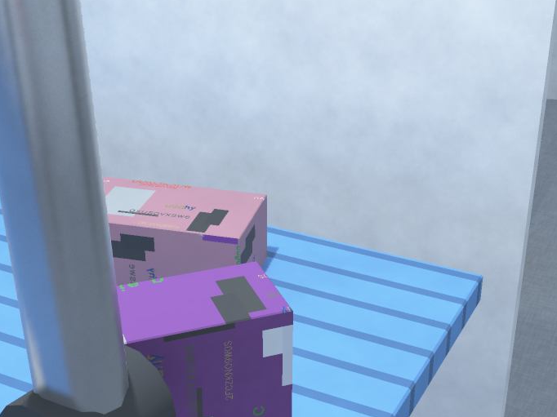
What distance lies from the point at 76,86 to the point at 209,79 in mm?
715

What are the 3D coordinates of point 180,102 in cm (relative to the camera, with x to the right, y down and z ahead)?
(-11.6, -12.5, 114.3)

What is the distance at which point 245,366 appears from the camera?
56.3 centimetres

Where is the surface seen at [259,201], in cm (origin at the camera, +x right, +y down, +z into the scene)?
(-1.8, -0.6, 88.9)

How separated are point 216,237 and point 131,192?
121mm

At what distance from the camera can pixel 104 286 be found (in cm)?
44.2

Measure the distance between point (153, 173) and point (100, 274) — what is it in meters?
0.77

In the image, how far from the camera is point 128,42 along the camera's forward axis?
3.751 feet

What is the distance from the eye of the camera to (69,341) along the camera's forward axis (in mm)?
441

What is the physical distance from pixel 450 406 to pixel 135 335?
68.7 cm

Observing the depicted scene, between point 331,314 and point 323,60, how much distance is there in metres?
0.32

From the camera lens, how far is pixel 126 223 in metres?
0.85

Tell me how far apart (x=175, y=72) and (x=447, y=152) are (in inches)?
13.19

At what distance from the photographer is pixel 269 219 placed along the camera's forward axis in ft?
3.78

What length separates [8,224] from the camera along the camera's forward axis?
1.401 ft

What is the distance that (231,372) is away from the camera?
1.840 feet

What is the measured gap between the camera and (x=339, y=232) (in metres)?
1.11

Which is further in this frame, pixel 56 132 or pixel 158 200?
pixel 158 200

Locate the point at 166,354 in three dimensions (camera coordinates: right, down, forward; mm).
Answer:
(-63, 82, 539)
